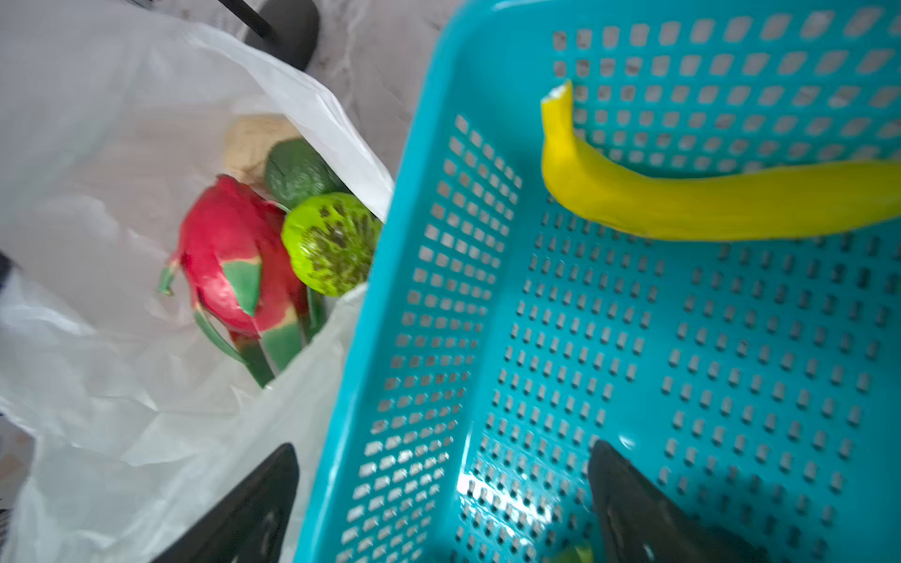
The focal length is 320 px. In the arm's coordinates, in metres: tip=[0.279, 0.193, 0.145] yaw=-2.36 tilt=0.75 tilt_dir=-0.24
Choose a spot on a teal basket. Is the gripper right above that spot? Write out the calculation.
Teal basket: pixel (545, 333)
Spot straight below the gripper: (526, 388)
Error right in the picture ≈ 0.014 m
Error up in the picture ≈ 0.034 m
Picture right, in the arm's axes = (cos(yaw), sin(yaw)) = (cos(-2.36), sin(-2.36)) = (-0.710, -0.704)
Picture up, in the arm's axes = (-sin(yaw), cos(yaw)) = (0.704, -0.710)
Move = error right × picture right + error up × picture up = 0.014 × (-0.710, -0.704) + 0.034 × (0.704, -0.710) = (0.014, -0.034) m
Target = tip + move = (0.279, 0.193) + (0.014, -0.034) = (0.293, 0.159) m
Distance to move = √(0.014² + (-0.034)²) = 0.037 m
Lined up (within 0.02 m)? 0.037 ≥ 0.02, so no
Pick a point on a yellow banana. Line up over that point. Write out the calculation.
Yellow banana: pixel (790, 202)
Spot straight below the gripper: (526, 388)
Error right in the picture ≈ 0.128 m
Error up in the picture ≈ 0.090 m
Picture right, in the arm's axes = (cos(yaw), sin(yaw)) = (cos(-2.36), sin(-2.36)) = (-0.710, -0.704)
Picture up, in the arm's axes = (-sin(yaw), cos(yaw)) = (0.704, -0.710)
Move = error right × picture right + error up × picture up = 0.128 × (-0.710, -0.704) + 0.090 × (0.704, -0.710) = (-0.028, -0.154) m
Target = tip + move = (0.279, 0.193) + (-0.028, -0.154) = (0.251, 0.039) m
Distance to move = √((-0.028)² + (-0.154)²) = 0.157 m
Lined up before the move (within 0.02 m)? 0.157 ≥ 0.02, so no
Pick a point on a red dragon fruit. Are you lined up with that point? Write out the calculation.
Red dragon fruit: pixel (232, 259)
Spot straight below the gripper: (526, 388)
Error right in the picture ≈ -0.196 m
Error up in the picture ≈ 0.085 m
Picture right, in the arm's axes = (cos(yaw), sin(yaw)) = (cos(-2.36), sin(-2.36)) = (-0.710, -0.704)
Picture up, in the arm's axes = (-sin(yaw), cos(yaw)) = (0.704, -0.710)
Move = error right × picture right + error up × picture up = -0.196 × (-0.710, -0.704) + 0.085 × (0.704, -0.710) = (0.199, 0.078) m
Target = tip + move = (0.279, 0.193) + (0.199, 0.078) = (0.478, 0.271) m
Distance to move = √(0.199² + 0.078²) = 0.214 m
Lined up (within 0.02 m)? 0.214 ≥ 0.02, so no
